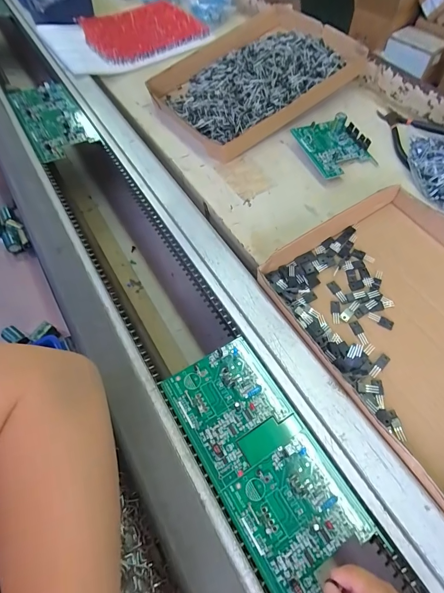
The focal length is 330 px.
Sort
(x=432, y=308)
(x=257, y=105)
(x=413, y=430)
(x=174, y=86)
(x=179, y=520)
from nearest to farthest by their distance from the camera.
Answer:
(x=179, y=520)
(x=413, y=430)
(x=432, y=308)
(x=257, y=105)
(x=174, y=86)

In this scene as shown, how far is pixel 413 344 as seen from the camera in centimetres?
33.8

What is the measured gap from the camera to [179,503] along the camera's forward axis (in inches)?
10.60

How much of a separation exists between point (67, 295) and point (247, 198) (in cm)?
26.7

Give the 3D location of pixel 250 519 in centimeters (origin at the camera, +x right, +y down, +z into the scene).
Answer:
(2.4, 18.0, 26.9)

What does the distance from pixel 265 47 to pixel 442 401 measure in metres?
0.635

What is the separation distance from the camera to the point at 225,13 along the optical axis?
78.9cm

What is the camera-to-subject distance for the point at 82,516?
0.215 metres

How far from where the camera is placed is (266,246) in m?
0.431

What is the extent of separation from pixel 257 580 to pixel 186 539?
5.9cm

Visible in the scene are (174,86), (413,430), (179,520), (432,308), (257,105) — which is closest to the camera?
(179,520)

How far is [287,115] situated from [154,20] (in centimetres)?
50.7

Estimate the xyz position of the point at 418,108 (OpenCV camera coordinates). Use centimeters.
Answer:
(33.6, -32.1, 53.9)

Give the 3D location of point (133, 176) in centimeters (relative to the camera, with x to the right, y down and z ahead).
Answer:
(-12.5, -17.2, 49.0)

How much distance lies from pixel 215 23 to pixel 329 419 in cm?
89.2

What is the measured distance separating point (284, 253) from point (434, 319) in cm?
18.1

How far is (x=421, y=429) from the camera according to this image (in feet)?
1.001

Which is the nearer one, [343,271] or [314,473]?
[314,473]

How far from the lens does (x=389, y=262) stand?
0.387 meters

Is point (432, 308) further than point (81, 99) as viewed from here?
No

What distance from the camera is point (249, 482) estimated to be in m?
0.283

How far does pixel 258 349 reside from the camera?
342 mm

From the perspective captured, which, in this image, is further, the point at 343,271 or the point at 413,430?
the point at 343,271
